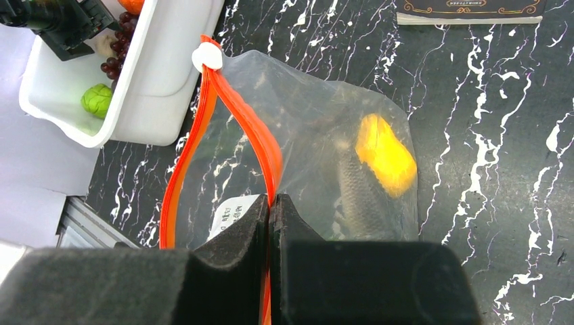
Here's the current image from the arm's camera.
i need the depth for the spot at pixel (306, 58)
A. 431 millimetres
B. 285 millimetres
A
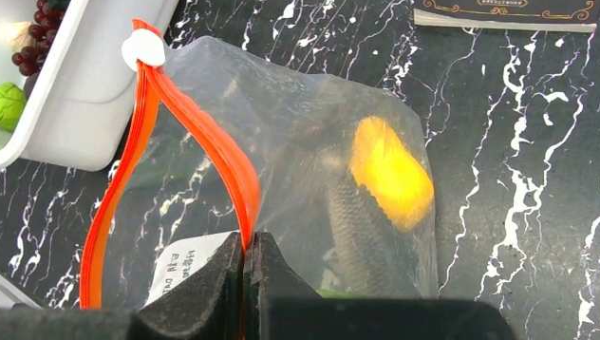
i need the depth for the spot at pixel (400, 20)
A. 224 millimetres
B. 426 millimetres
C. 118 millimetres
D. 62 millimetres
B
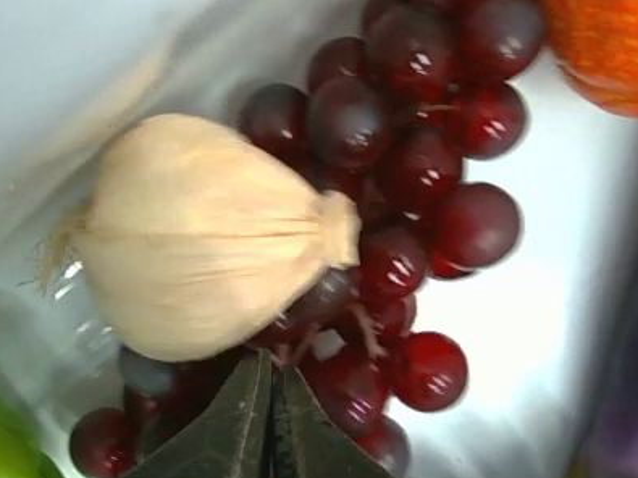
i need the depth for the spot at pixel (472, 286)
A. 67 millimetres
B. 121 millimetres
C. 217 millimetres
C
